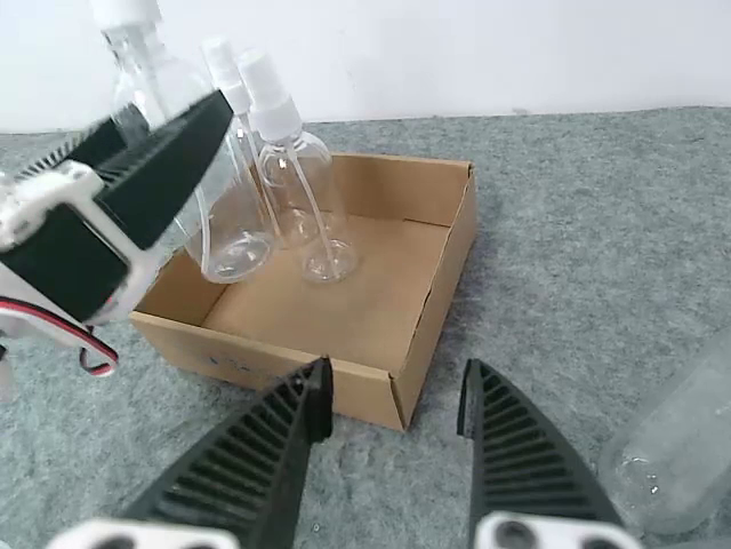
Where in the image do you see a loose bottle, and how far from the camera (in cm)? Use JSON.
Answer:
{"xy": [674, 459], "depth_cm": 24.4}

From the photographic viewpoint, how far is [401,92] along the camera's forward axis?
0.462m

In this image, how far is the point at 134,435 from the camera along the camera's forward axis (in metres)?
0.302

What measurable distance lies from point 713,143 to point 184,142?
0.380m

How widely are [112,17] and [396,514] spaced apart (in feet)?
0.803

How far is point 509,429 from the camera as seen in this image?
0.100m

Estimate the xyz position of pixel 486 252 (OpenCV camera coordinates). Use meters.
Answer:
(0.075, -0.016, 0.353)

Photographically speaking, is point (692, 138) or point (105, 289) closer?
point (105, 289)

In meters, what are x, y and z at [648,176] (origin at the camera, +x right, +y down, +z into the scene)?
(0.196, -0.071, 0.374)

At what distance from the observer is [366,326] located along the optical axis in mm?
326

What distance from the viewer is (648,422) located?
0.258m

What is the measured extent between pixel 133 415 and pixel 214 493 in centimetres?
26.2

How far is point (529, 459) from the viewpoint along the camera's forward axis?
92mm

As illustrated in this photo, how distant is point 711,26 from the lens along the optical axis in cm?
36.9

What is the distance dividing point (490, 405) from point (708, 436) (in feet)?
0.659

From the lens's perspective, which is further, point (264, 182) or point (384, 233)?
point (384, 233)

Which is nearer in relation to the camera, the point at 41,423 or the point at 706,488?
the point at 706,488

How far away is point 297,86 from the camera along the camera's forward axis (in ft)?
1.576
